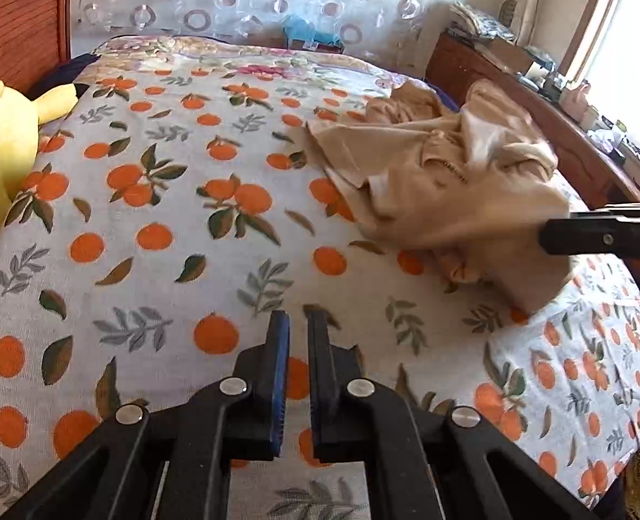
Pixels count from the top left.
Q1. What's the camera's distance to pixel [321, 99]?
A) 33.7 cm B) 22.3 cm
A1. A

Q2. What's the depth to pixel [272, 379]?
A) 8.2 cm B) 5.1 cm
A2. A

Q3. Let me know the depth of pixel [463, 457].
A) 5.7 cm B) 23.2 cm C) 11.5 cm D) 46.6 cm
A3. A

Q4. Looking at this photo, is pixel [278, 212] or pixel [425, 405] farther from where the picture was taken?
A) pixel [425, 405] B) pixel [278, 212]
A4. B

Q5. Can you see whether pixel [296, 507] or pixel [350, 18] is farther from the camera?
A) pixel [350, 18] B) pixel [296, 507]
A5. A

Q6. Could you work out the distance between pixel [463, 457] and pixel [350, 18]?
A) 109.2 cm B) 221.5 cm C) 53.9 cm
A6. B

Q7. Please estimate how far pixel [425, 405] lies from pixel [296, 507].
A) 13.3 cm B) 8.1 cm
A7. B

